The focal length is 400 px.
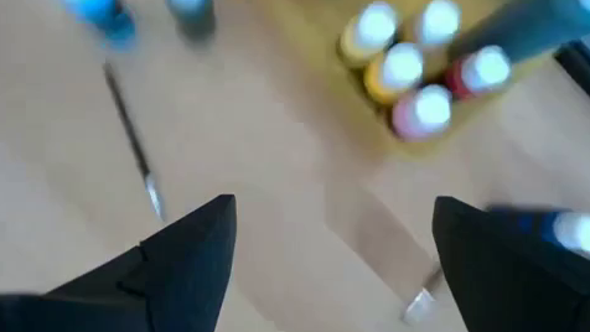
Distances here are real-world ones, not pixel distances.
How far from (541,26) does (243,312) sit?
0.317 meters

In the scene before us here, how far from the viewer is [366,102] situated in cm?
34.3

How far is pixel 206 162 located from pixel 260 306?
5.14 inches

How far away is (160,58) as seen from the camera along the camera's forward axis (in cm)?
34.4

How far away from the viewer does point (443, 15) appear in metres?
0.276

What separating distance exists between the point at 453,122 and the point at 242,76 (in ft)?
0.669

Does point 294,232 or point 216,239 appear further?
point 294,232

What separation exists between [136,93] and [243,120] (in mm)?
92

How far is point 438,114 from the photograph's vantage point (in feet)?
0.893

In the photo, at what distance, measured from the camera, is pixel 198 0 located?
0.274 m

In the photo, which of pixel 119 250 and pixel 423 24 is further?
pixel 119 250

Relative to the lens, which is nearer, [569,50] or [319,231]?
[319,231]

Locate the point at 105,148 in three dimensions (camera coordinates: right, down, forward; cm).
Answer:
(-15.6, -1.5, 33.5)

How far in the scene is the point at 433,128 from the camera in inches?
10.93

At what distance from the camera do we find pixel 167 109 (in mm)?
343

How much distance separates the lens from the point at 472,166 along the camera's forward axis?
384 millimetres

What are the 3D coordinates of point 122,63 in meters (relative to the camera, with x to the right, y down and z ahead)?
(-0.146, -0.087, 0.339)

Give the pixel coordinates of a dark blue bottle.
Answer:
(563, 232)
